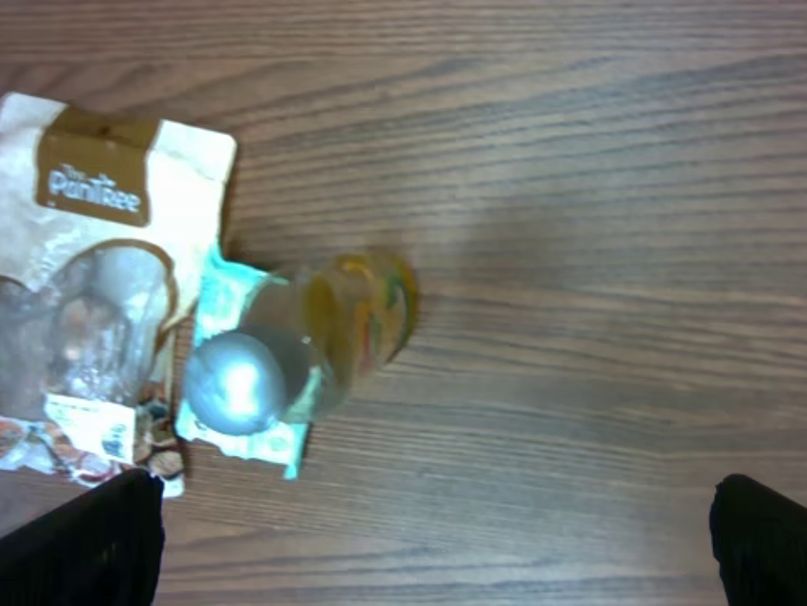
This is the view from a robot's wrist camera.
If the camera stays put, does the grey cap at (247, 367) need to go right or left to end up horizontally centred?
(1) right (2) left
(1)

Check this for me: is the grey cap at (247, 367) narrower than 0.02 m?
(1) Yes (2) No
(2)

